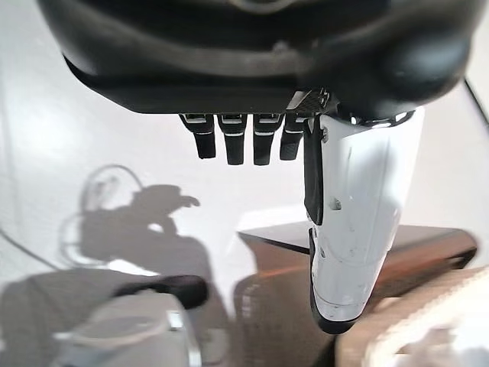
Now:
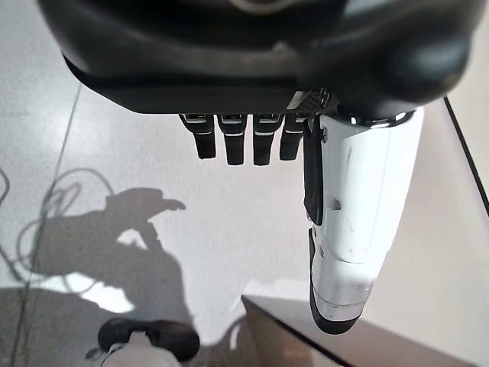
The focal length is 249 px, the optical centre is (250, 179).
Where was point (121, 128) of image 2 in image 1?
[63, 104]
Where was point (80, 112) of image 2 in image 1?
[14, 98]
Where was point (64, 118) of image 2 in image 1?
[0, 108]
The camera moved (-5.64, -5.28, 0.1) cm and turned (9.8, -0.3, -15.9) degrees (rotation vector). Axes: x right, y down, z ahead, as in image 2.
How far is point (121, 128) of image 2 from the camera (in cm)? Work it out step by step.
Match in image 1: (63, 104)
Lens distortion: small
With the camera's turn undone = (63, 104) rotated by (-9.8, 0.3, 15.9) degrees = (95, 103)
Parallax in x = 95 - 121 = -26 px
Pixels from centre = 95 - 250 = -155 px
Depth = (focal length · move right - pixels from centre · move ahead) / parallax = (249 · (-5.64) - (-155) · 0.1) / (-26) = (-1404.36 - (-15.5)) / (-26) = -1388.86 / (-26) = 53.4 cm
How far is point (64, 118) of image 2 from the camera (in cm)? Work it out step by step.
Match in image 1: (0, 108)
Lens distortion: small
With the camera's turn undone = (0, 108) rotated by (-9.8, 0.3, 15.9) degrees = (38, 91)
Parallax in y = 91 - 118 = -27 px
Pixels from centre = 91 - 179 = -88 px
Depth = (focal length · move down - pixels from centre · move ahead) / parallax = (249 · (-5.28) - (-88) · 0.1) / (-27) = (-1314.72 - (-8.8)) / (-27) = -1305.92 / (-27) = 48.4 cm
